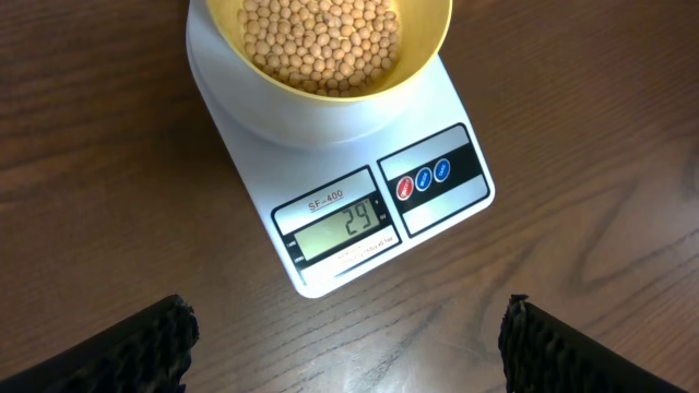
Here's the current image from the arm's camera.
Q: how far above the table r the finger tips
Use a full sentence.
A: The fingertips are 144 mm off the table.
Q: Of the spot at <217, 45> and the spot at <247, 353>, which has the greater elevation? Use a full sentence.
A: Of the spot at <217, 45> and the spot at <247, 353>, the spot at <217, 45> is higher.
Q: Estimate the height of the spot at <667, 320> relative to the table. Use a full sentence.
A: The spot at <667, 320> is 0 mm above the table.
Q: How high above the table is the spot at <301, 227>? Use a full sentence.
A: Relative to the table, the height of the spot at <301, 227> is 20 mm.
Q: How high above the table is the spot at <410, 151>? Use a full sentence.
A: Measured up from the table, the spot at <410, 151> is at 22 mm.
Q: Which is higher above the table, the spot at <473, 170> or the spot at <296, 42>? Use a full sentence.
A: The one that's higher is the spot at <296, 42>.
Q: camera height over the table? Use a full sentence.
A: The lens's height over the table is 240 mm.
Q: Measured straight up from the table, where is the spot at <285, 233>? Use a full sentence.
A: Relative to the table, the height of the spot at <285, 233> is 21 mm.
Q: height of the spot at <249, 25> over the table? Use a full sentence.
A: Relative to the table, the height of the spot at <249, 25> is 48 mm.
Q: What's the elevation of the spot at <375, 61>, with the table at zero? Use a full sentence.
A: Measured up from the table, the spot at <375, 61> is at 49 mm.
